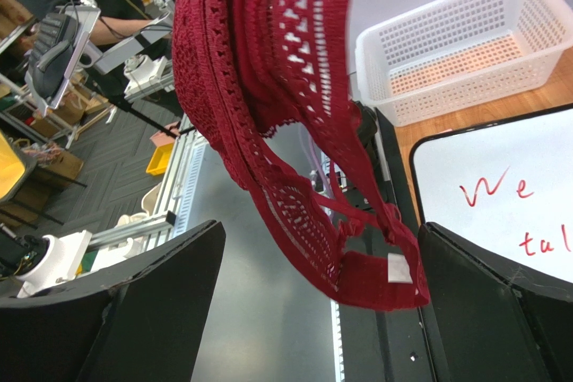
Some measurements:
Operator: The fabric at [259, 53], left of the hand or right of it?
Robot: Left
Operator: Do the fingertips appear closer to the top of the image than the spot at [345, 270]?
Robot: Yes
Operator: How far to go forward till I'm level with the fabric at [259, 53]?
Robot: Around 3.2 cm
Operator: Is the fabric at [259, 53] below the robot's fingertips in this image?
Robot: No
